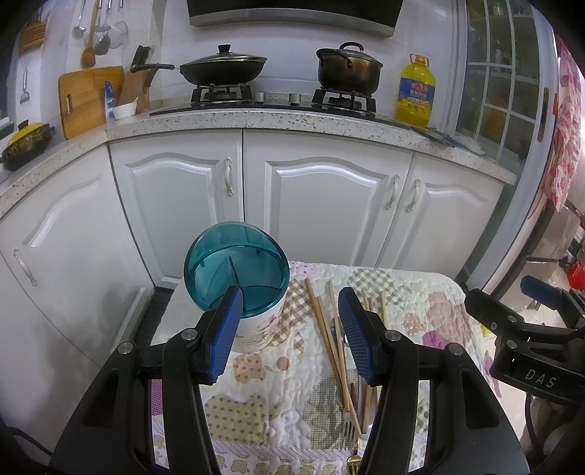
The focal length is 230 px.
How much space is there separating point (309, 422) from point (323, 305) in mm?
194

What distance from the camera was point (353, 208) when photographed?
2.006 ft

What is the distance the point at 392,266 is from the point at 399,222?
19.4 cm

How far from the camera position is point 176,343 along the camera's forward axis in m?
0.071

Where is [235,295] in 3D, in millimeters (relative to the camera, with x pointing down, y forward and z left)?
(29, 109, 27)

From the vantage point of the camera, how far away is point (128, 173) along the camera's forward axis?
54.9cm

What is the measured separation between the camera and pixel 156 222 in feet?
2.186

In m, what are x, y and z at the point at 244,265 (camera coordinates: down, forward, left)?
(0.036, 0.297, 0.061)

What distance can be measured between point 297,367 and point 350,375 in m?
0.075

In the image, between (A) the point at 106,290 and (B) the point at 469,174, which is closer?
(B) the point at 469,174

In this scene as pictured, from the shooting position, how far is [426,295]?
1.238ft

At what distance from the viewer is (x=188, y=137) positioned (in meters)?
0.495

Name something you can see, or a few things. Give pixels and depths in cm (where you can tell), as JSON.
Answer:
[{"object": "fork", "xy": [347, 433]}, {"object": "white floral utensil holder", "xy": [256, 325], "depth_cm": 22.5}]

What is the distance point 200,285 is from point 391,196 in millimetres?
542

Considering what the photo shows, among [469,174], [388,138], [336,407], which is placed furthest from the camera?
[469,174]

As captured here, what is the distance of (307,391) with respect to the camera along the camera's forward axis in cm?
24.1

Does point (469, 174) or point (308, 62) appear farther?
point (308, 62)

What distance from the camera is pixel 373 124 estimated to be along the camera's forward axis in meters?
0.446
